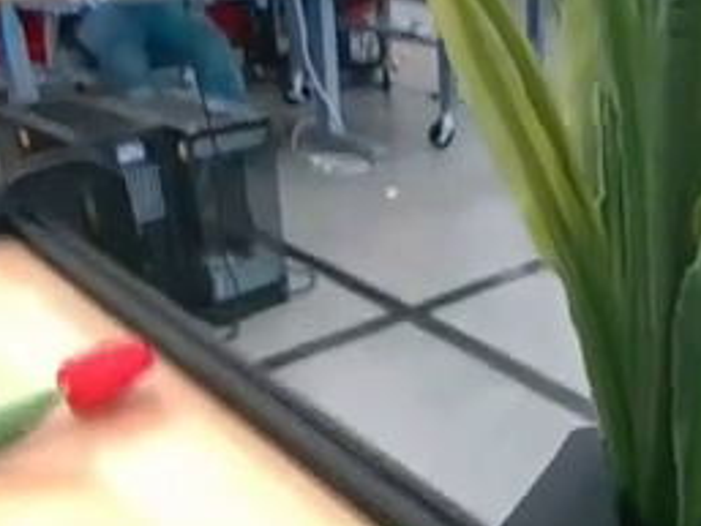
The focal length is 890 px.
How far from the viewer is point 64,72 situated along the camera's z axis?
3.390 meters

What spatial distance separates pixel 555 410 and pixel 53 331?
61.17 inches

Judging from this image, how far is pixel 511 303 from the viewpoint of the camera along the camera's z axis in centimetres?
246.8

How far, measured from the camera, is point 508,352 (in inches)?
87.40

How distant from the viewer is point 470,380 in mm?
2106

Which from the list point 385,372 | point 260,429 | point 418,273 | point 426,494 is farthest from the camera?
point 418,273

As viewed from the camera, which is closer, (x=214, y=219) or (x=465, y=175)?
(x=214, y=219)

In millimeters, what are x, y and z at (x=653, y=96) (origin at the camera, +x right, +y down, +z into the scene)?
(27, -15, 77)

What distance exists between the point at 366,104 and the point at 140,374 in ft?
13.559

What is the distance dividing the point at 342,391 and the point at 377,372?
0.114 meters

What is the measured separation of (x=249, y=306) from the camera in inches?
98.58

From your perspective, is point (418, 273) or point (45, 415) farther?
point (418, 273)

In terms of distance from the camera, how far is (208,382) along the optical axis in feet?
1.609

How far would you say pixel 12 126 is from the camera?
8.071 ft

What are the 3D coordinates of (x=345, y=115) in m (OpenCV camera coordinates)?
(-0.002, -0.689, 4.334)

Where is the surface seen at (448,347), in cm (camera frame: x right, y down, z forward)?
(25.4, 21.6, 225.9)

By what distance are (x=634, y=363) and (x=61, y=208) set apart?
691 millimetres

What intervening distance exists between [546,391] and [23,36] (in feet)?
6.948

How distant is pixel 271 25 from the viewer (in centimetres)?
460.1

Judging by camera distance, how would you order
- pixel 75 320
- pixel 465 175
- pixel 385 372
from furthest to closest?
1. pixel 465 175
2. pixel 385 372
3. pixel 75 320

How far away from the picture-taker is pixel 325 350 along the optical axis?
7.566 feet

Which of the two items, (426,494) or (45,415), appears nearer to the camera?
(426,494)

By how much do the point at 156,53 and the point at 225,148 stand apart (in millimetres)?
1107
